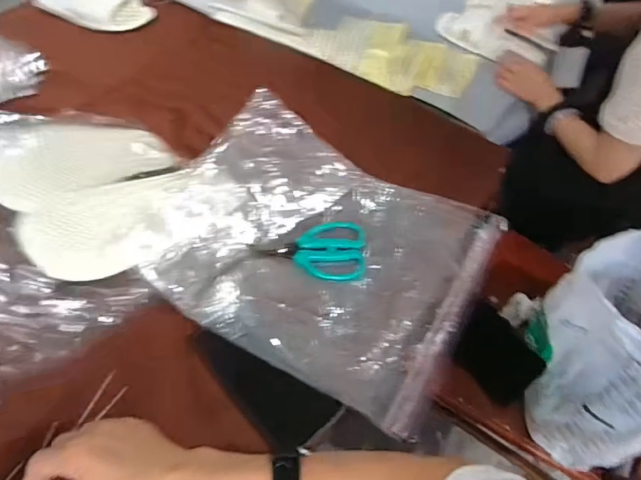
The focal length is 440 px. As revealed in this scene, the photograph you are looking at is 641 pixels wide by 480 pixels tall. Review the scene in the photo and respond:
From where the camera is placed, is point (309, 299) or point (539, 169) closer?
point (309, 299)

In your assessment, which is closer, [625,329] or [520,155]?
[625,329]

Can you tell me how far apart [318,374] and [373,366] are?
0.192ft

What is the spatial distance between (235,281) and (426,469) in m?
0.289

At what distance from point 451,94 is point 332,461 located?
2.608 ft

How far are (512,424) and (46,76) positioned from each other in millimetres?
1009

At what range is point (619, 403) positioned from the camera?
632 mm

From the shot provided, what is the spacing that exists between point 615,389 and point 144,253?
0.687 m

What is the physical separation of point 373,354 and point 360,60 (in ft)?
2.384

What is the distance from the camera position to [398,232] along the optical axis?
1.835 feet

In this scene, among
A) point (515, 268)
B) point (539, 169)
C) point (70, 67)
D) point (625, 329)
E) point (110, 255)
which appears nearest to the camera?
point (110, 255)

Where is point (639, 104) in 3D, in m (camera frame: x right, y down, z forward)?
(0.495, -0.210, 0.648)

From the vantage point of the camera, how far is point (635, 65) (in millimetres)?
646

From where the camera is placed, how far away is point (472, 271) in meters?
0.522

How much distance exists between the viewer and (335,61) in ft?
3.108

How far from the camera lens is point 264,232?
567 millimetres

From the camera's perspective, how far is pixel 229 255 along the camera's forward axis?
545 mm

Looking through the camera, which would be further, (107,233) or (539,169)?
(539,169)

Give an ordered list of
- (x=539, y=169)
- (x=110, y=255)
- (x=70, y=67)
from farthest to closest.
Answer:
1. (x=539, y=169)
2. (x=70, y=67)
3. (x=110, y=255)

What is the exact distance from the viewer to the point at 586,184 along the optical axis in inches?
37.82

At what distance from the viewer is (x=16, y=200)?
48.9cm

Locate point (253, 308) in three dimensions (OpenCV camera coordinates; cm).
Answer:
(-7.4, 7.7, 50.0)

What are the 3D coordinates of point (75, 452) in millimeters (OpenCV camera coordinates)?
(-181, 157, 342)
